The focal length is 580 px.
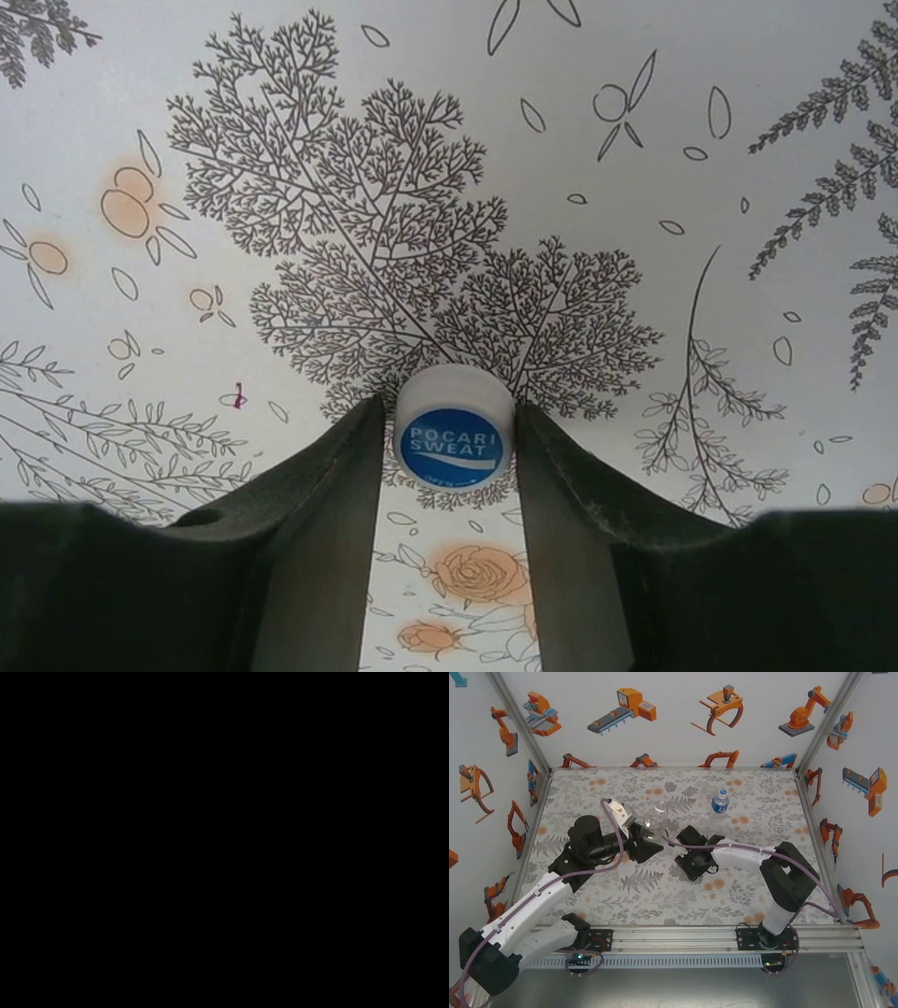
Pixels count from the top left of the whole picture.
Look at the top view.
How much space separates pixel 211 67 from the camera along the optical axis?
0.369 ft

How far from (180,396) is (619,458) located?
0.118 m

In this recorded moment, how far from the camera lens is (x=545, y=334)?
138 millimetres

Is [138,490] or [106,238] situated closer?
[106,238]

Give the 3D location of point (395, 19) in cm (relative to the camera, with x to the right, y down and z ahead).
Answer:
(-1.0, -5.8, 10.6)

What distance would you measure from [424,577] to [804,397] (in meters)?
0.122

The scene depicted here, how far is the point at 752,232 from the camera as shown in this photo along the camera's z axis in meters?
0.122

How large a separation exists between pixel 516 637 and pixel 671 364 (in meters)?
0.117

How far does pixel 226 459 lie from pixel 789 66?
0.163m

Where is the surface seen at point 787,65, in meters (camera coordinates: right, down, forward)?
(0.063, -0.050, 0.106)

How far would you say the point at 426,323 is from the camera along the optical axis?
13.8 centimetres

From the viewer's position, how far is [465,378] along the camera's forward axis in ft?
0.453

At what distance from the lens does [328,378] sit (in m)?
0.147

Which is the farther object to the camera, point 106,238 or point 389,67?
point 106,238

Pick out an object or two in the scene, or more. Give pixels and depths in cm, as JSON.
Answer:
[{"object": "bottle cap", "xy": [454, 429], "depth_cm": 13.4}]

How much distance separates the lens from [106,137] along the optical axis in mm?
120

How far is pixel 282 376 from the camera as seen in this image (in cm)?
14.8

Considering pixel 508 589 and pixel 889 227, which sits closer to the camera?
pixel 889 227
